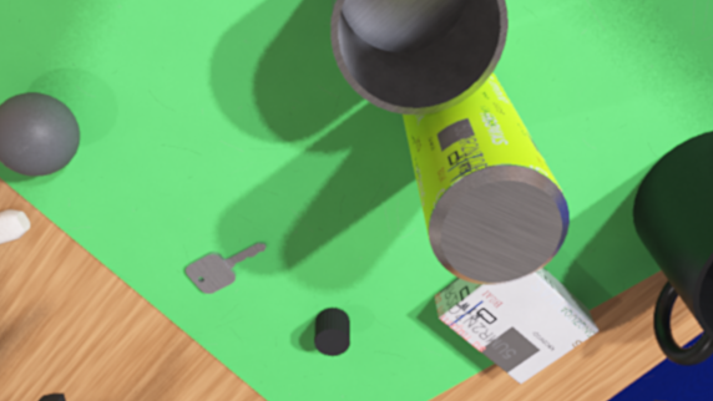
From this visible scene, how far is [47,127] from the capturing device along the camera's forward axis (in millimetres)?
338

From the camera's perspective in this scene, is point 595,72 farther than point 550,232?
Yes

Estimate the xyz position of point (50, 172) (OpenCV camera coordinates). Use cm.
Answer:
(-15.5, -1.4, 35.2)

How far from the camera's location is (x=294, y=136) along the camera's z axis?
1.253ft

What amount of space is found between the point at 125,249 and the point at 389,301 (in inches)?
6.52

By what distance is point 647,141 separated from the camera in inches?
15.30

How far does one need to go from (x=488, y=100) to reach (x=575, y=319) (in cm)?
18.1

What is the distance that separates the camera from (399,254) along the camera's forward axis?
16.64 inches

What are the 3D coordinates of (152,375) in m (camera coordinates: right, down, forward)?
(-0.139, 0.119, 0.470)

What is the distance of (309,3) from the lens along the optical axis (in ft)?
1.136

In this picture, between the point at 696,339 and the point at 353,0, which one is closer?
the point at 353,0

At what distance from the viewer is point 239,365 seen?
46.4 cm

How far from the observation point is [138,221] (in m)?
0.406

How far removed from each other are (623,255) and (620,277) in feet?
0.053

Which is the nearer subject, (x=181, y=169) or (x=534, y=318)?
(x=181, y=169)

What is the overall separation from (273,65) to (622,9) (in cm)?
18.0

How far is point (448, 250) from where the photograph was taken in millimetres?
260

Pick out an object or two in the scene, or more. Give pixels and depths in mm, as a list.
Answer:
- key (218,268): 420 mm
- can (486,189): 248 mm
- ball (34,133): 335 mm
- box (516,320): 420 mm
- cap (332,331): 424 mm
- mug (418,42): 353 mm
